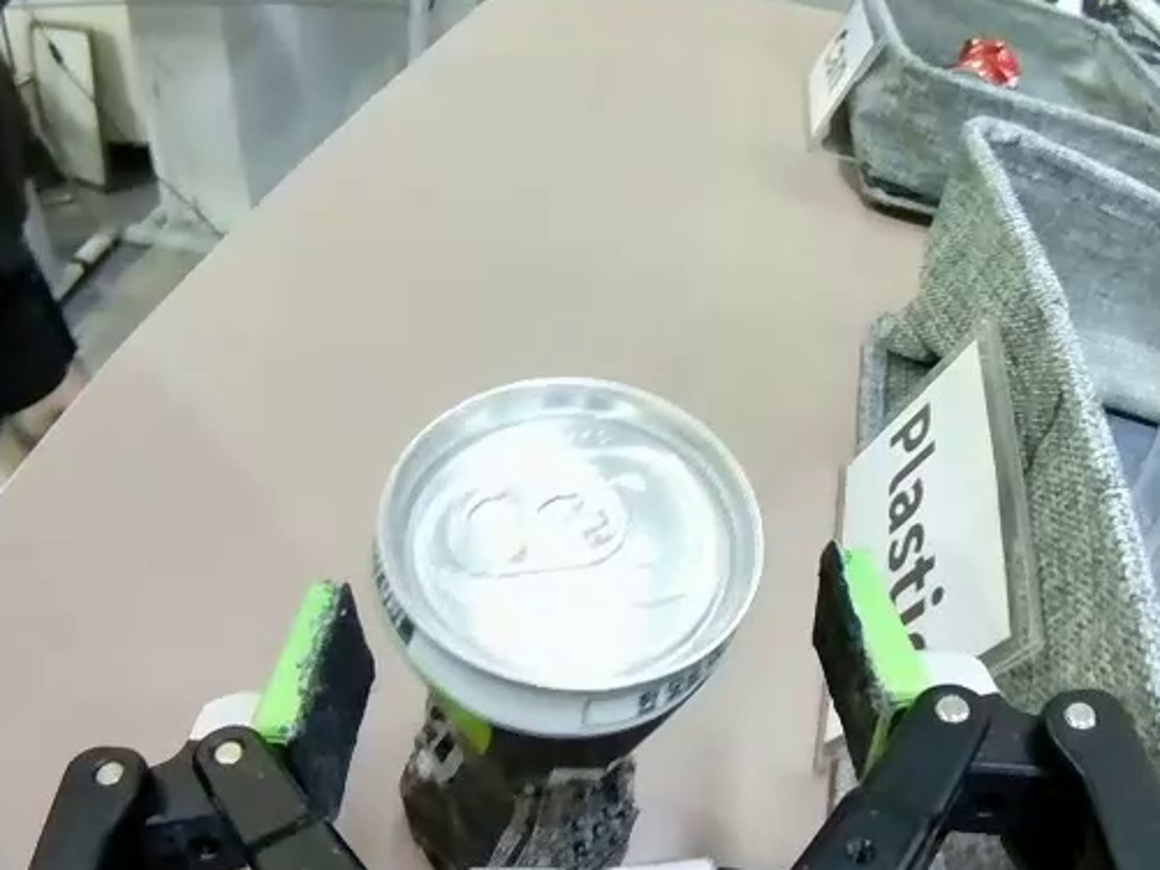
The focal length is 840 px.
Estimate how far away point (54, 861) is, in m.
0.075
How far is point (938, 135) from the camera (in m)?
0.395
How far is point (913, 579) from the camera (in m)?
0.207
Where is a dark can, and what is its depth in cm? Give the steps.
Pixel: (568, 542)
Opposite edges: (396, 629), (739, 619)
Size in the image = sqrt((739 - 396)^2 + (629 - 619)^2) = 343 px
Physical size: about 4.4 cm
Distance = focal length * physical size / size in the image = 840 * 4.4 / 343 = 10.8 cm
